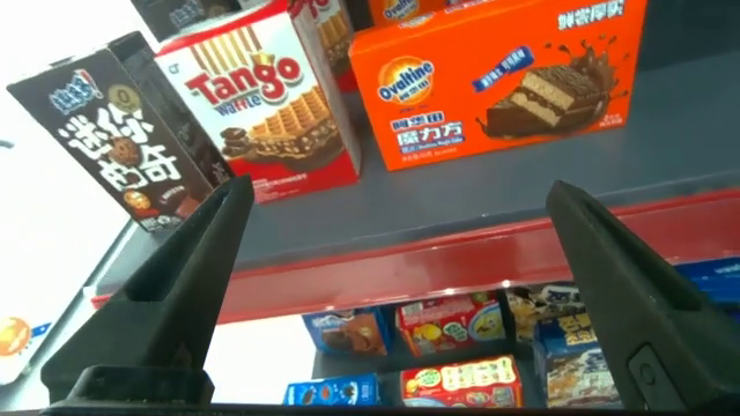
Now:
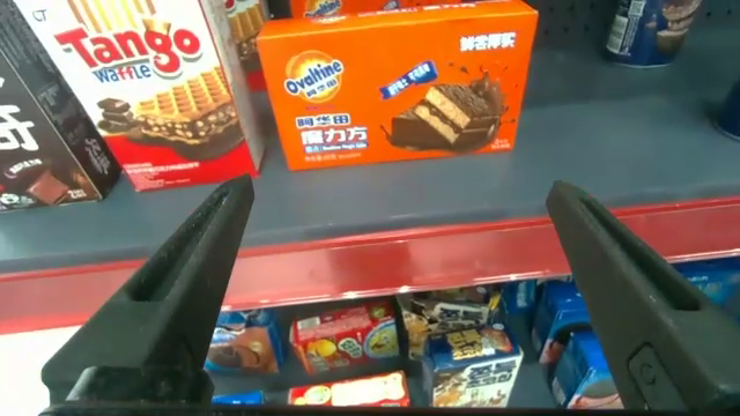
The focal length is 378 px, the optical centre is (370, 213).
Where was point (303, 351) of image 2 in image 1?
[409, 335]
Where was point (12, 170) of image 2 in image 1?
[164, 197]
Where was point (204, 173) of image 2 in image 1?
[311, 183]
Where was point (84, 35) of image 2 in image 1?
[207, 78]
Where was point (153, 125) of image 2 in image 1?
[265, 145]
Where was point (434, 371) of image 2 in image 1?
[546, 356]
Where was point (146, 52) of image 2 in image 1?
[255, 84]
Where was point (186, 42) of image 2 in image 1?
[288, 69]
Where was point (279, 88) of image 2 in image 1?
[373, 96]
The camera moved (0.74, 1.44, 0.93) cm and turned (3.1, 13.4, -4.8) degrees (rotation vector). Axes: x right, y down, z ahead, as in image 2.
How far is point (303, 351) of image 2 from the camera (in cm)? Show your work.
Same point in image 1: (409, 335)
Lens distortion: small
Without the rotation = (409, 335) rotated by (-3.1, -13.4, 4.8) degrees = (309, 358)
Shift in y = 358 - 351 = 7 px, too small to triangulate
Depth by eye ≈ 55.7 cm
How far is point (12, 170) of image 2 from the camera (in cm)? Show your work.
Same point in image 1: (164, 197)
Lens distortion: too large to triangulate
Depth by eye ≈ 25.3 cm
